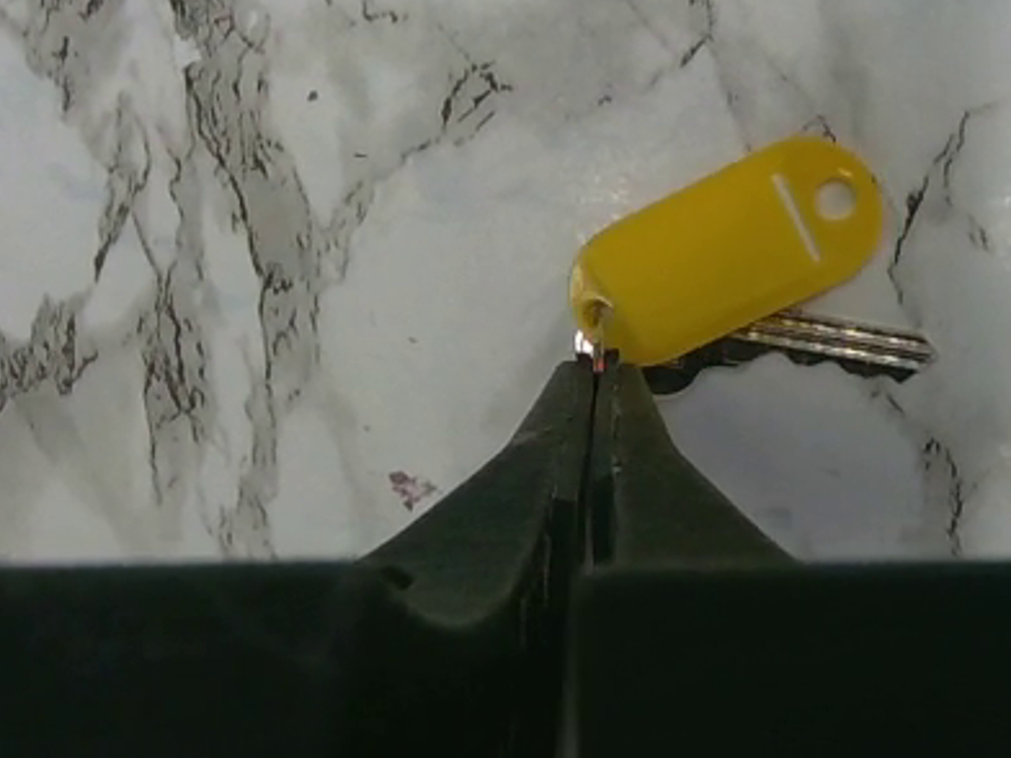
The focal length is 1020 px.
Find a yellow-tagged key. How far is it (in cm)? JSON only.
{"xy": [780, 225], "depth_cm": 14.5}
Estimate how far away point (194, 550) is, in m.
0.19
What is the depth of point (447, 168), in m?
0.16
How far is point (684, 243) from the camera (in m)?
0.15
